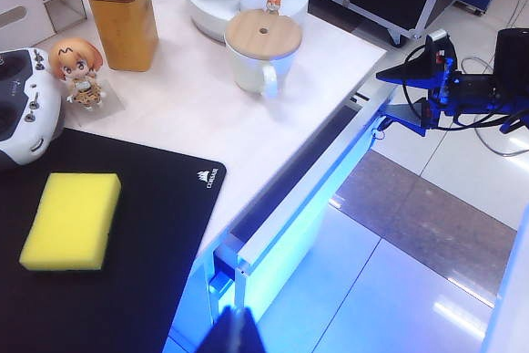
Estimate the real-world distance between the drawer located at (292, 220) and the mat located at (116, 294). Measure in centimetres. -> Best guess: 20.7 cm.
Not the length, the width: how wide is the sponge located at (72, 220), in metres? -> Somewhere near 0.072 m.
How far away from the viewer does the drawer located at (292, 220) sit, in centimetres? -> Maybe 49.9 cm.
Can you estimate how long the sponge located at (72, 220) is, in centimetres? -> I'd say 10.1 cm.
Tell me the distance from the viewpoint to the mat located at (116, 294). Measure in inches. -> Around 15.9 in.
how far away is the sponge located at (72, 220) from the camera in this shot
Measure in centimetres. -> Roughly 41.1 cm from the viewpoint.
